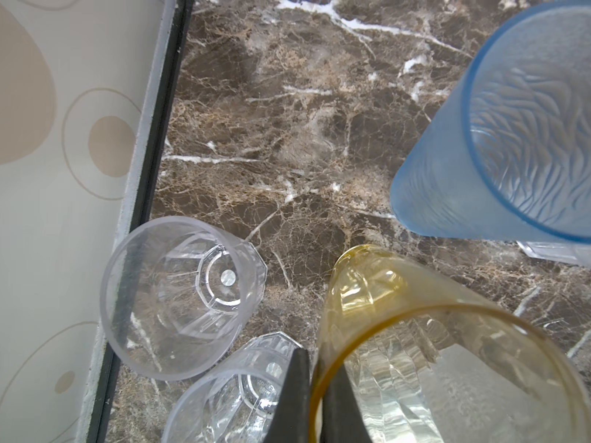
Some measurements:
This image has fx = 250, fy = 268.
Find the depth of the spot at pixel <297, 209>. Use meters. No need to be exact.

0.23 meters

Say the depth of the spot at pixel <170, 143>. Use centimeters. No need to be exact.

25 centimeters

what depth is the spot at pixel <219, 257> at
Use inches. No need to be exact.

9 inches

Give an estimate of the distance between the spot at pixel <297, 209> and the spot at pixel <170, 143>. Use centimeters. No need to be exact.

14 centimeters

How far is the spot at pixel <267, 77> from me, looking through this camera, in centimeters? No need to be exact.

25 centimeters

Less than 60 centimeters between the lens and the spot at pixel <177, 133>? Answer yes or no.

yes

